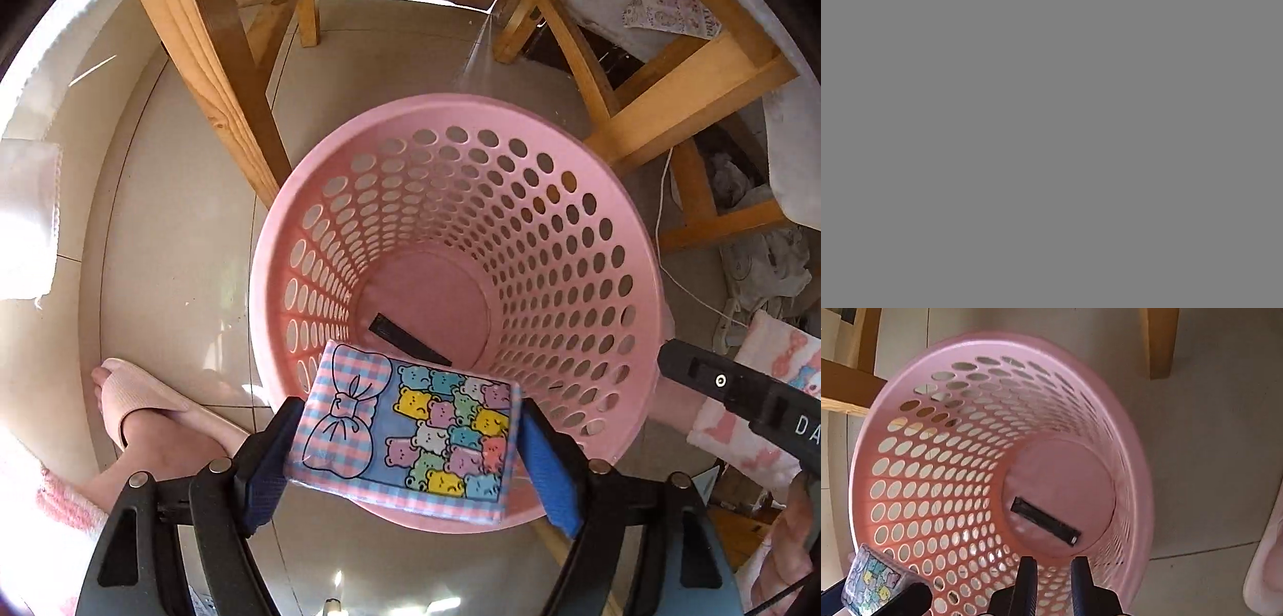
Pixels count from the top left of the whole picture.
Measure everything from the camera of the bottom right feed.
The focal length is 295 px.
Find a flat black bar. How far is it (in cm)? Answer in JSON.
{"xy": [1046, 521], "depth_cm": 38.5}
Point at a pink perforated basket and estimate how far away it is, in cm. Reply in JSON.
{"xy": [1006, 339], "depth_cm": 16.5}
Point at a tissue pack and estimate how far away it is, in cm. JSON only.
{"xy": [871, 578], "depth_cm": 16.3}
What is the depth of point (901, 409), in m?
0.222
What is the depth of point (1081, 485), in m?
0.365
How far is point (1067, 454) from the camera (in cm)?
36.4
